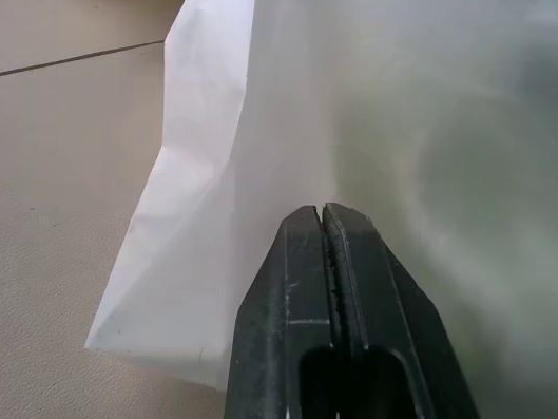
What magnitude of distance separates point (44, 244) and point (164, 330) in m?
0.073

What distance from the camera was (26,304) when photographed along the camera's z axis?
0.398 ft

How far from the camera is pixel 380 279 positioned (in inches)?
2.63

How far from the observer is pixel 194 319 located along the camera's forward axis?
0.084 meters

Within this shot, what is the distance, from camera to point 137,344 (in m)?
0.086

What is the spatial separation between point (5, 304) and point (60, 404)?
0.112 ft

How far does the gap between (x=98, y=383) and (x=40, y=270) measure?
0.042 m

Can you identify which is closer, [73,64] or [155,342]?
[155,342]

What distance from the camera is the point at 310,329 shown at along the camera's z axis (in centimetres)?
5.9

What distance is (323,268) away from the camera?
2.70 inches

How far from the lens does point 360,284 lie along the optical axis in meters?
0.064

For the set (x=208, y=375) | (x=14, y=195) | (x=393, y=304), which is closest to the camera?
(x=393, y=304)

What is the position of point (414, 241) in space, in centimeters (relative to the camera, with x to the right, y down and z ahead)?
(3.5, 0.8, 10.7)

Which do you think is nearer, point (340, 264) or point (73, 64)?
point (340, 264)

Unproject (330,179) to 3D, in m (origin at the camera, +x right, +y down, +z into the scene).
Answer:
(0.014, -0.008, 0.109)

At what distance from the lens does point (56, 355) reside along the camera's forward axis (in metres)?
0.114

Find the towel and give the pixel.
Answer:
[495, 144]

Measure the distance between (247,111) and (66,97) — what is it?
0.119 meters
